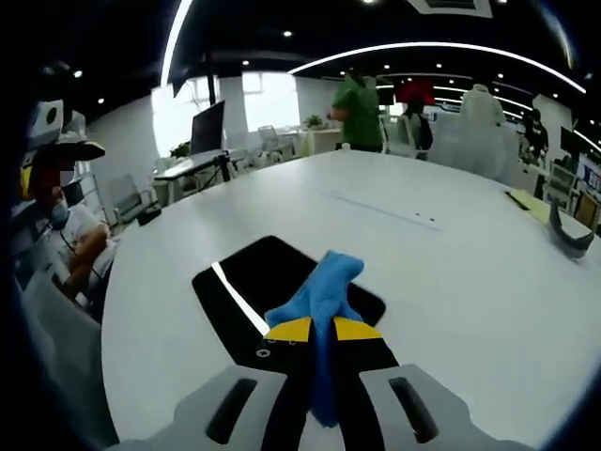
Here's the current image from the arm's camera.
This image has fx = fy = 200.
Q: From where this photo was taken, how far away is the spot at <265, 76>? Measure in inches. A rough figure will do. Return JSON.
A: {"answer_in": 156}
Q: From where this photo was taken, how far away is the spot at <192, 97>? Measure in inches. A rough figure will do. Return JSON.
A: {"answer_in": 116}
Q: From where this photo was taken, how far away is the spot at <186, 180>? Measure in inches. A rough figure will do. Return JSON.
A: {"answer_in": 117}
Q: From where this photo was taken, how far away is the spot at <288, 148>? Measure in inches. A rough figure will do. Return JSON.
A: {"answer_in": 171}
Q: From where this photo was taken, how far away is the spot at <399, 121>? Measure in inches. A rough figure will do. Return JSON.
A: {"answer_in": 63}
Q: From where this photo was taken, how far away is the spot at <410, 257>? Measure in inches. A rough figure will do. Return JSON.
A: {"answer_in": 10}
